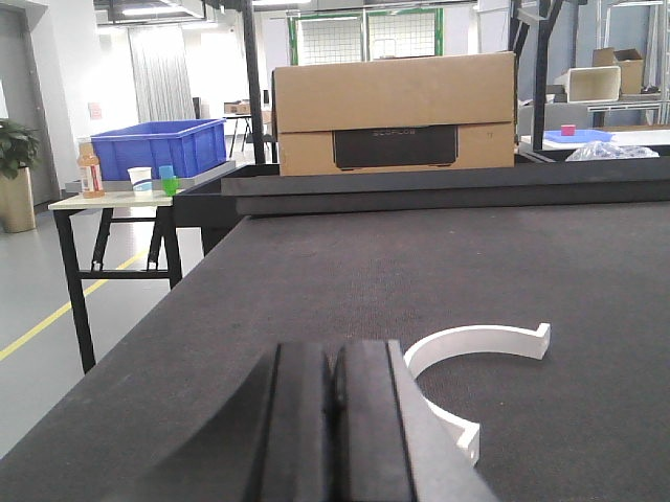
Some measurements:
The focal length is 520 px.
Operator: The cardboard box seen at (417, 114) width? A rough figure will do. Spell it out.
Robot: Twenty-one centimetres.
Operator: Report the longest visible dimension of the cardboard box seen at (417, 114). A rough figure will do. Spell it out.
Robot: Forty-five centimetres.
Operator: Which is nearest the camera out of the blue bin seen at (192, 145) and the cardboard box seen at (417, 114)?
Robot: The cardboard box.
